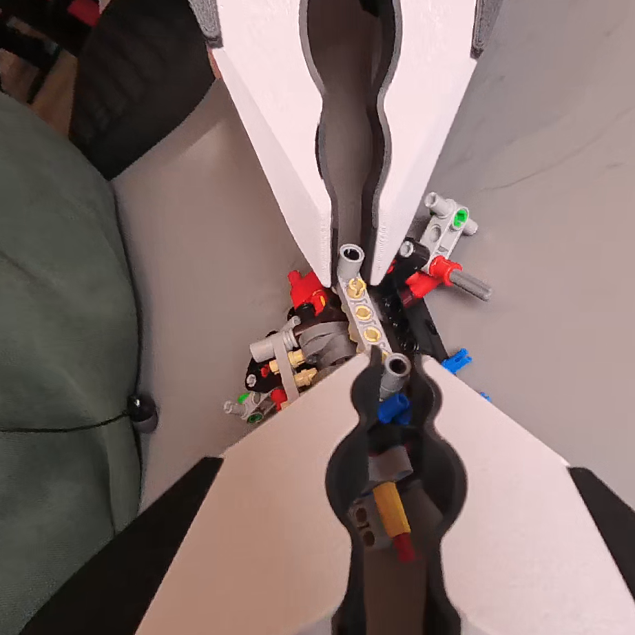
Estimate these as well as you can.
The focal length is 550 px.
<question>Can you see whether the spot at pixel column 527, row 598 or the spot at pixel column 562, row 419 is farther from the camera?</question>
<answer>The spot at pixel column 562, row 419, I'd say.</answer>
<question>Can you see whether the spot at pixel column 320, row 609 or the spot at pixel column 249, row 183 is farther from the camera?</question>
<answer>The spot at pixel column 249, row 183, I'd say.</answer>
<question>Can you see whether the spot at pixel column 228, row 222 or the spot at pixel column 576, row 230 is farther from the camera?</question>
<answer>The spot at pixel column 228, row 222, I'd say.</answer>
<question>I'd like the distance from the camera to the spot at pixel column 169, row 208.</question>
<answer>It's 36.3 cm away.</answer>
